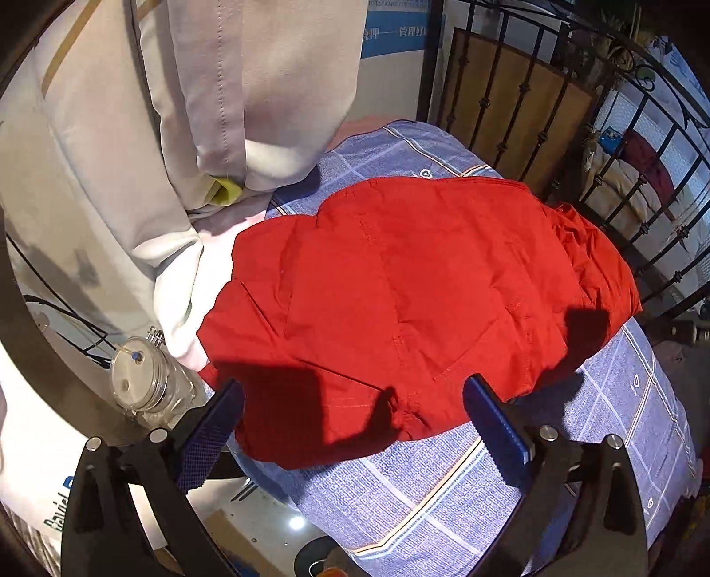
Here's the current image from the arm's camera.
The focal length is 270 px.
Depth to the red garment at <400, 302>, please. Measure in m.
0.222 metres
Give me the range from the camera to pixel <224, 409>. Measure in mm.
86 millimetres
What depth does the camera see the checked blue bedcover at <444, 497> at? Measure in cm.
24.5 centimetres
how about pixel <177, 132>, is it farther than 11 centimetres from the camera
yes
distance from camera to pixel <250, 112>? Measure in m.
0.225 metres
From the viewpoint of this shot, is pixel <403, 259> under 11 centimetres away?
no
